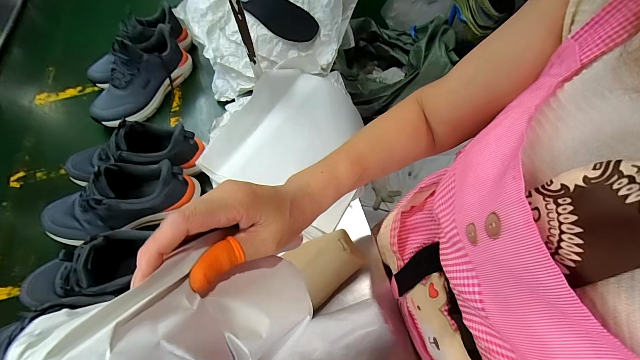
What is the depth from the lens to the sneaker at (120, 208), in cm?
59.9
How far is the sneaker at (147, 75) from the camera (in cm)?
80.2
